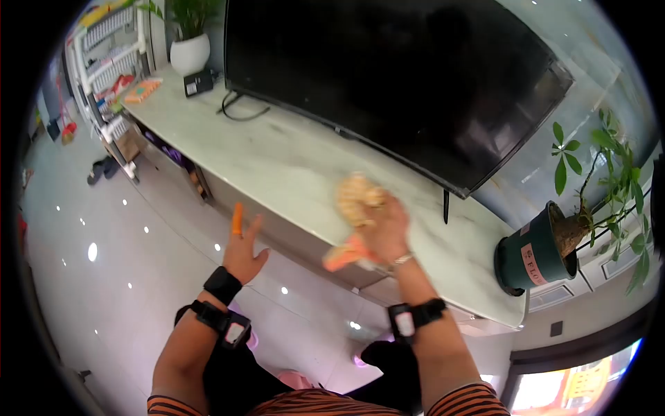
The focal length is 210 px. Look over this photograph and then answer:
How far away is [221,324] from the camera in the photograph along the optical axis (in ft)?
0.874

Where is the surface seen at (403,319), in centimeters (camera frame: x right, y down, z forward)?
(8.9, 16.5, 27.3)

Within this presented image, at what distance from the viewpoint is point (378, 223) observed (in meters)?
0.378

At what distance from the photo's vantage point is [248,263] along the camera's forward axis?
339mm

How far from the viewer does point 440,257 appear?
444 millimetres

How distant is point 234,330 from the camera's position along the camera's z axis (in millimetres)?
269

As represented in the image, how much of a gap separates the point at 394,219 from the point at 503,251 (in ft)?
1.199

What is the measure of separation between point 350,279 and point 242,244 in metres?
0.390

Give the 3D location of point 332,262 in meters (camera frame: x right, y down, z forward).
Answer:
(-0.020, 0.102, 0.382)

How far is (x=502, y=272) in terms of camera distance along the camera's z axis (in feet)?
1.418

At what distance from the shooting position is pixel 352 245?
38.1 centimetres

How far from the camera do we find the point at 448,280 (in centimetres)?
41.7

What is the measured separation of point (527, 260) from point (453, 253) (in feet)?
0.656

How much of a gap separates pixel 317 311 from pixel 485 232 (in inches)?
26.21

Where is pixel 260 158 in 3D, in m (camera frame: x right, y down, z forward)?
(-0.184, -0.109, 0.442)

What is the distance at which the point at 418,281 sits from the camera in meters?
0.316
